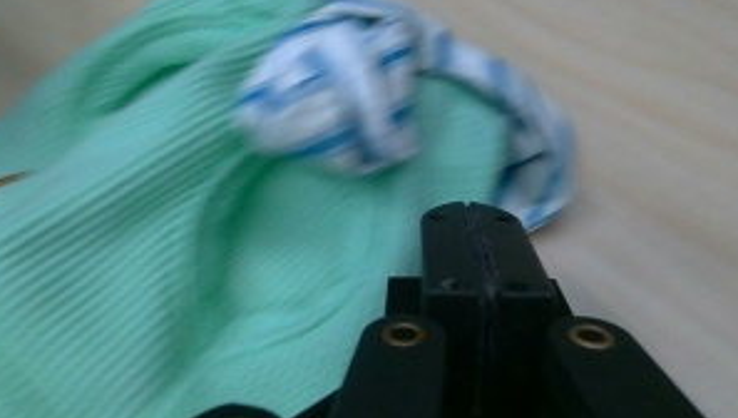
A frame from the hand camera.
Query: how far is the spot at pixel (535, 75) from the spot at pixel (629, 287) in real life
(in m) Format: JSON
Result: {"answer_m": 0.073}
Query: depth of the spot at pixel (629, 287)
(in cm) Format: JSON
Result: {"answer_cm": 13.1}
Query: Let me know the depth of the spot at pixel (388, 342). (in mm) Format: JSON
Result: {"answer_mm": 67}
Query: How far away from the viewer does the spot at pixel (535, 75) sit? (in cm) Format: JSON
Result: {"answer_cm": 16.7}
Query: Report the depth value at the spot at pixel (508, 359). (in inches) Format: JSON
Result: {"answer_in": 2.8}
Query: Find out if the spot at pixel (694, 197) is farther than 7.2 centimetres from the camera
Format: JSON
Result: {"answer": true}
